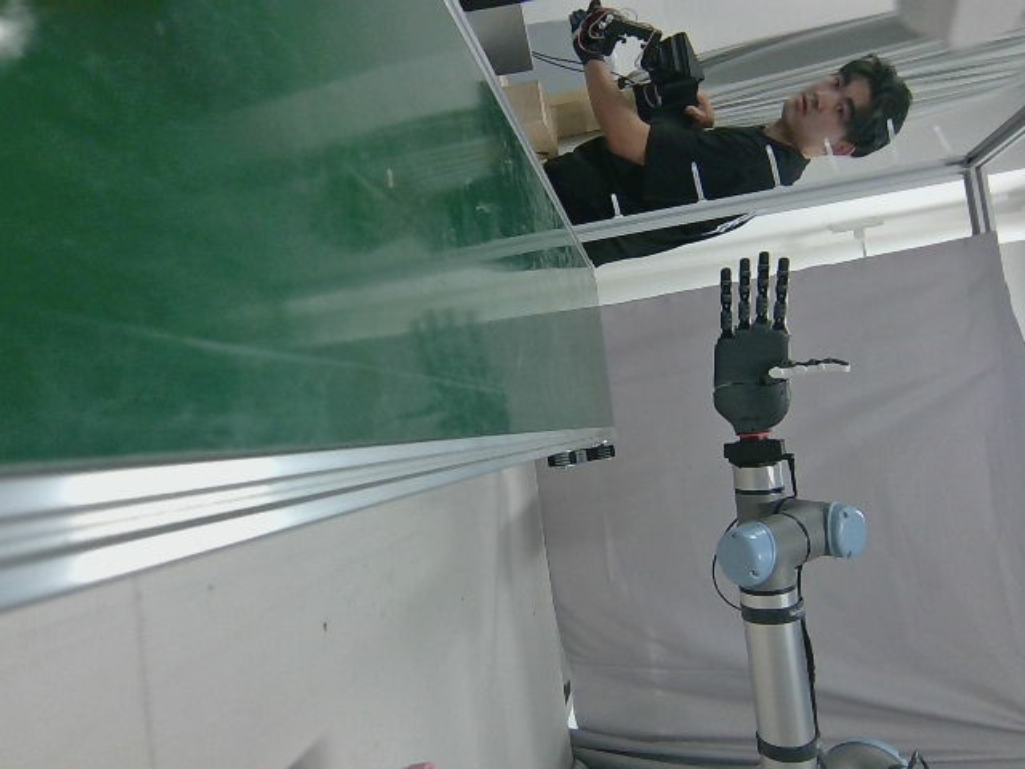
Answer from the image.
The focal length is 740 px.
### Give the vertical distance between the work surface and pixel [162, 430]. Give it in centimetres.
0.0

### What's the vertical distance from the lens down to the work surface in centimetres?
9.1

